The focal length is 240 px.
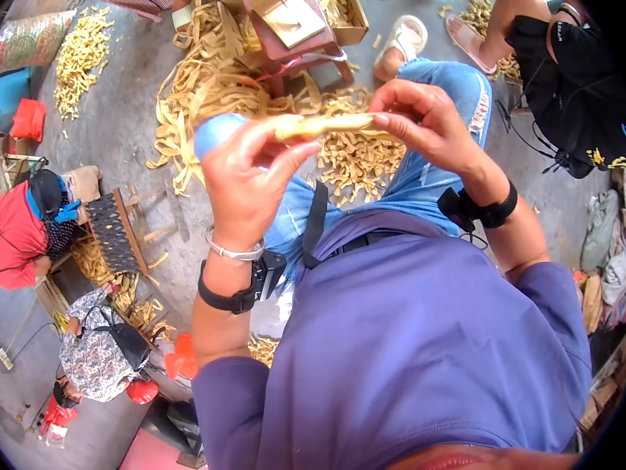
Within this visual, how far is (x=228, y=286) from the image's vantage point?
22.8 cm

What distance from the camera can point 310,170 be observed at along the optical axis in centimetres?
79.2

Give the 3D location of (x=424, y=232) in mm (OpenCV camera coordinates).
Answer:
(175, -4, 349)

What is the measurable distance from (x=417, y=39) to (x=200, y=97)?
71.4cm

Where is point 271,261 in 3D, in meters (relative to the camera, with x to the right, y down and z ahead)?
(-0.049, 0.032, 0.287)

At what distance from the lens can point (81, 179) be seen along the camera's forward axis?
2.265 ft

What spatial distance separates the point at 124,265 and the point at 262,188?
881 millimetres

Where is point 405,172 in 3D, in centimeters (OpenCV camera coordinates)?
(17.4, -11.4, 41.5)

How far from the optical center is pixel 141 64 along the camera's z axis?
0.653 metres

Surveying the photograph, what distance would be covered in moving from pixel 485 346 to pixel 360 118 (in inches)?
8.80

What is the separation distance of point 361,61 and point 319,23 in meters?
0.491

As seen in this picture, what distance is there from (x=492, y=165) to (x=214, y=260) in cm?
30.1

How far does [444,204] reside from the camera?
27.3 centimetres

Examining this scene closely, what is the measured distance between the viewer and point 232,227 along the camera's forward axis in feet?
0.613

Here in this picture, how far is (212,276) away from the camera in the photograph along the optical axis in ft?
0.726

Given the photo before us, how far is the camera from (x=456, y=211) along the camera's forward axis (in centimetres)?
26.7

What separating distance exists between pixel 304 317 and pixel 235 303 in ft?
0.284

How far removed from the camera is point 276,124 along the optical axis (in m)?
0.167
